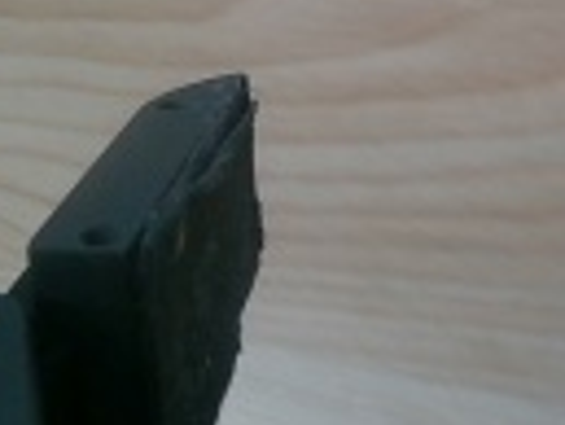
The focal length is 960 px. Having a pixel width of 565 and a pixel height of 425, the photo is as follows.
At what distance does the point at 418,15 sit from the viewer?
20.2 centimetres

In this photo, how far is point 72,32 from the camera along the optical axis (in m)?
0.23

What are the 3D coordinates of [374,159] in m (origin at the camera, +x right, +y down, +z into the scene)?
(0.018, -0.010, 0.182)

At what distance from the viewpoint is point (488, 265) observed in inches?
6.37

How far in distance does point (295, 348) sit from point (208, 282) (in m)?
0.08

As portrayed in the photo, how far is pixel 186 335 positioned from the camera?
8.1 cm

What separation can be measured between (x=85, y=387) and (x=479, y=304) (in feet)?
0.31

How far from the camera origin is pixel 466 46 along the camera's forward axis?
193mm

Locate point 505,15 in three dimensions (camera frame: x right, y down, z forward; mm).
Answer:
(47, -42, 196)

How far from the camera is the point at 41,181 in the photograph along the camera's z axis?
0.20m

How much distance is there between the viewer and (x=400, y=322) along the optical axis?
0.16m

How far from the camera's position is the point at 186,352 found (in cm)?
8.1

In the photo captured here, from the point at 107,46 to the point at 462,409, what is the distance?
11.9 centimetres

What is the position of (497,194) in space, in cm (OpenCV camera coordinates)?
(3.9, -0.3, 17.0)

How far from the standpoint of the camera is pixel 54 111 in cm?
21.2
